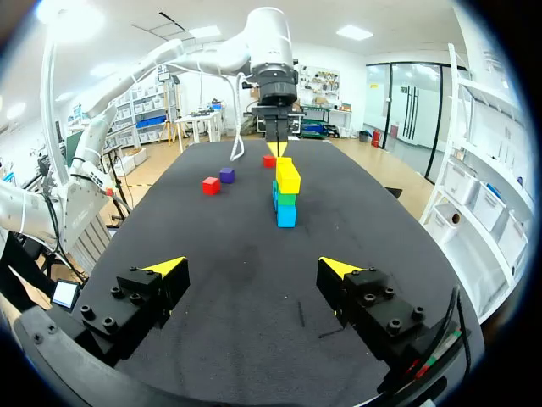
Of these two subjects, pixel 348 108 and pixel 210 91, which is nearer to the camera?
pixel 210 91

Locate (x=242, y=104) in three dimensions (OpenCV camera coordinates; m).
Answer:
(-0.401, -2.230, 3.895)

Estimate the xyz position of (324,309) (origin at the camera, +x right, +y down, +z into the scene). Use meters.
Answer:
(0.081, 0.138, 0.179)

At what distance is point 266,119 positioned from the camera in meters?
0.351

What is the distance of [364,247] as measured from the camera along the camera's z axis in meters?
0.261

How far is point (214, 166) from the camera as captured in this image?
54.8cm

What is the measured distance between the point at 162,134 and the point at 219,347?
490.9 centimetres

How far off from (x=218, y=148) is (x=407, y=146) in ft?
14.089

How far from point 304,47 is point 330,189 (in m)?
4.759

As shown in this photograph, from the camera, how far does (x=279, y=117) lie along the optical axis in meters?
0.343

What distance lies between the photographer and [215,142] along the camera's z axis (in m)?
0.793

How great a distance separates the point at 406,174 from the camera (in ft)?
8.064

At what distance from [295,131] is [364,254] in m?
3.869

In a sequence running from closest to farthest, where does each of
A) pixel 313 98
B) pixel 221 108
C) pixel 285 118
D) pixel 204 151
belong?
pixel 285 118 < pixel 204 151 < pixel 221 108 < pixel 313 98

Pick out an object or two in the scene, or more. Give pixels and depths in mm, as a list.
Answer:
- wall (287,195): 295 mm

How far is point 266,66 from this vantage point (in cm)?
29.2

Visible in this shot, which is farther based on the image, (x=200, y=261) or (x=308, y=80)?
(x=308, y=80)

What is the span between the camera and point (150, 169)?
257.6cm
